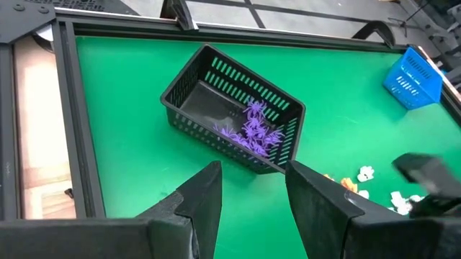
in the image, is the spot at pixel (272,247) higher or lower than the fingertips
lower
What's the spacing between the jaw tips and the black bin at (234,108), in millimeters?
219 mm
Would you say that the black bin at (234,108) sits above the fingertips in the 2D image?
yes
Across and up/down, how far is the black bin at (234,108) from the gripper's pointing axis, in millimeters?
9 mm to the left; 23 mm down
